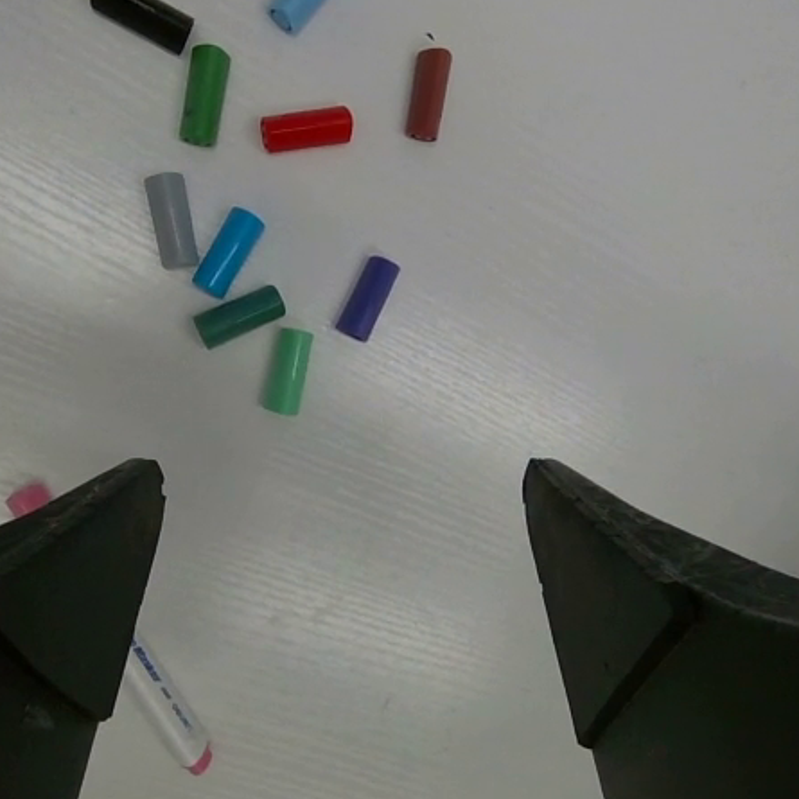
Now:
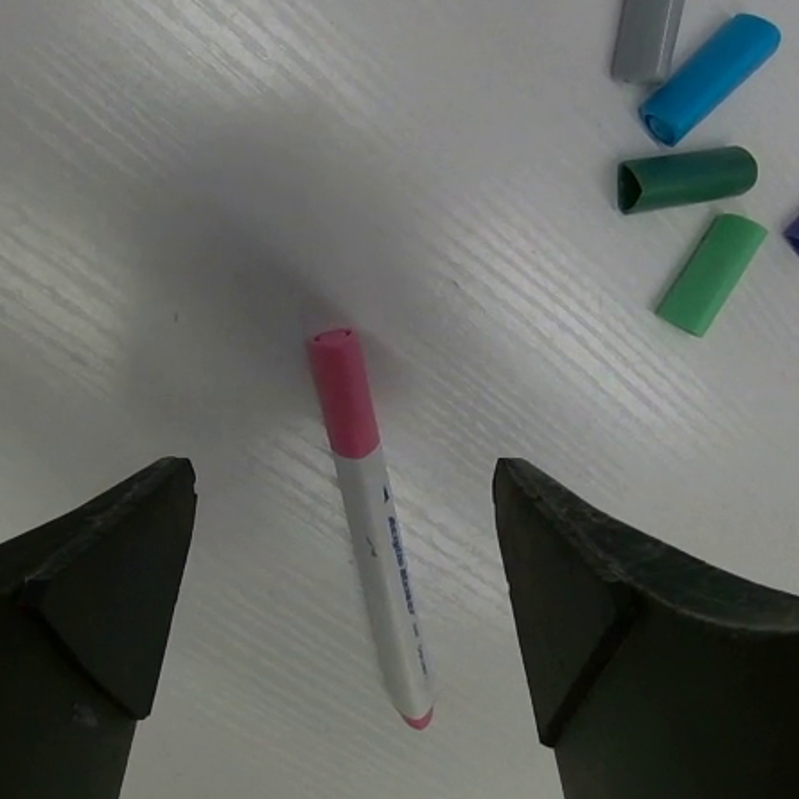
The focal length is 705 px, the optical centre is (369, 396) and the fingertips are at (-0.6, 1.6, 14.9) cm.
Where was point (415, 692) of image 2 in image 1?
[181, 743]
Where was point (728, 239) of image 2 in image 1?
[286, 345]
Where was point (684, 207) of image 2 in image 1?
[250, 332]
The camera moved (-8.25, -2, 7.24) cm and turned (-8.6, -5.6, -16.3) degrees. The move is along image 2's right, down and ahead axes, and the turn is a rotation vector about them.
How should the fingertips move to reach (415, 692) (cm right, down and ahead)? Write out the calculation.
Same point in image 1: (181, 743)
Lens distortion: small
With the camera's turn undone = (181, 743) rotated by (8.6, 5.6, 16.3) degrees = (192, 563)
Parallax in x = 192 − 415 = -223 px
Pixels from centre = 192 − 369 = -177 px
Depth = (focal length × move right − pixels from centre × move ahead) ÷ parallax = (705 × (-8.25) − (-177) × 7.24) ÷ (-223) = (-5816.25 − (-1281.48)) ÷ (-223) = -4534.77 ÷ (-223) = 20.3 cm
Right of the camera = (x − centre x) × depth ÷ focal length = (415 − 369) × 20.3 ÷ 705 = 1.3 cm
Down from the camera = (y − centre y) × depth ÷ focal length = (692 − 396) × 20.3 ÷ 705 = 8.5 cm
Offset = (right, down, depth) − fingertips = (1.3, 8.5, 20.3) − (-0.6, 1.6, 14.9) = (1.9, 6.9, 5.4) cm
Would the fingertips close on that exact spot? no
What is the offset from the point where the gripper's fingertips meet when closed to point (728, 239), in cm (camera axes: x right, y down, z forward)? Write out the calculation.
Same point in image 1: (286, 345)
Lens distortion: small
With the camera's turn undone = (286, 345) rotated by (8.6, 5.6, 16.3) degrees = (386, 227)
Parallax in x = 386 − 728 = -342 px
Pixels from centre = 386 − 369 = 17 px
Depth = (focal length × move right − pixels from centre × move ahead) ÷ parallax = (705 × (-8.25) − 17 × 7.24) ÷ (-342) = (-5816.25 − 123.08) ÷ (-342) = -5939.33 ÷ (-342) = 17.4 cm
Right of the camera = (x − centre x) × depth ÷ focal length = (728 − 369) × 17.4 ÷ 705 = 8.9 cm
Down from the camera = (y − centre y) × depth ÷ focal length = (239 − 396) × 17.4 ÷ 705 = -3.9 cm
Offset = (right, down, depth) − fingertips = (8.9, -3.9, 17.4) − (-0.6, 1.6, 14.9) = (9.5, -5.5, 2.5) cm
Would the fingertips close on that exact spot? no
